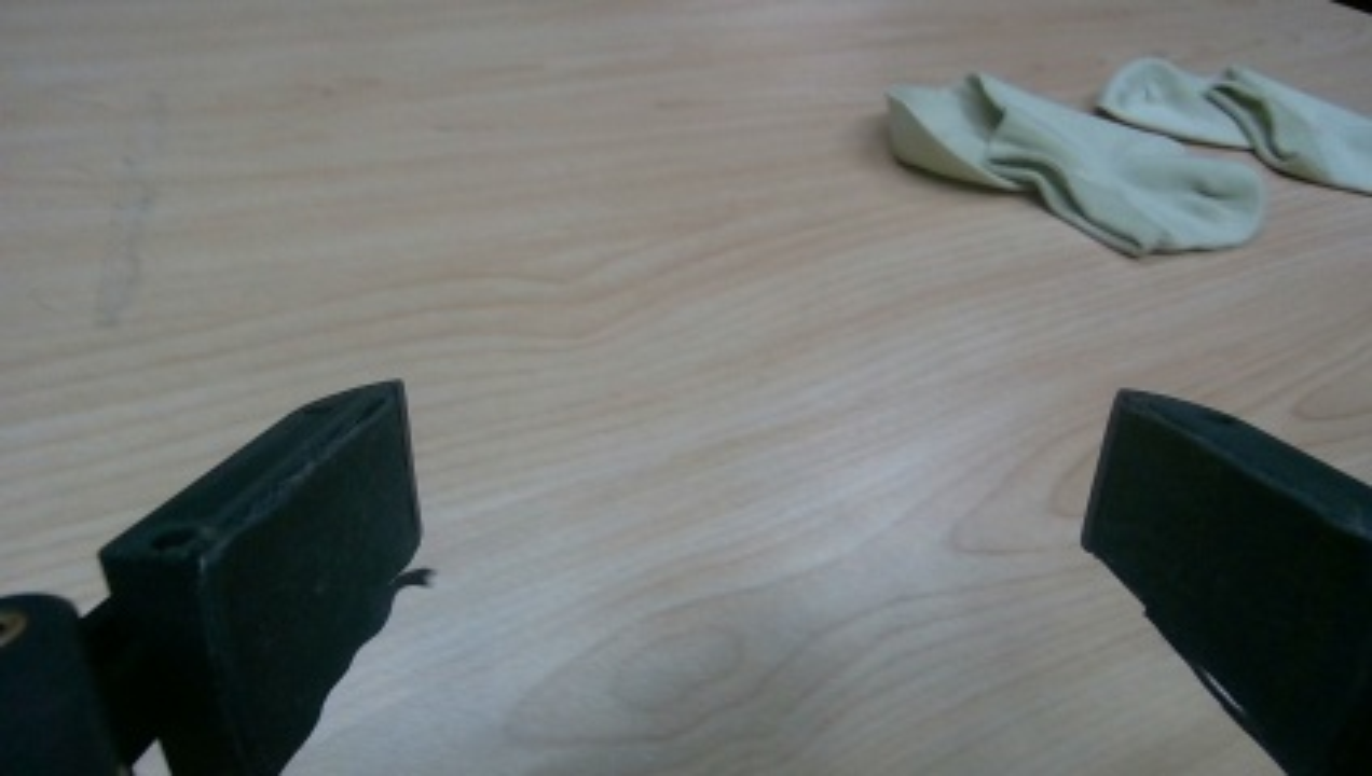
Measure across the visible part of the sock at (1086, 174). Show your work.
Actual size ≈ 14.0 cm
Edge pixels: (887, 105), (1253, 233)
Apparent size = √((1253 - 887)² + (233 - 105)²) = 388 px
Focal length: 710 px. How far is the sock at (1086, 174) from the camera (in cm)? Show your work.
Depth = focal length × actual size / apparent size = 710 × 14.0 / 388 = 25.6 cm
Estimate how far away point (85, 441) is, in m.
0.159
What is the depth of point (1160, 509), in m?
0.081
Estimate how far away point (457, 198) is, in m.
0.241
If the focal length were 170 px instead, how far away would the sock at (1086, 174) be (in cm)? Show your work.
Depth = focal length × actual size / apparent size = 170 × 14.0 / 388 = 6.1 cm
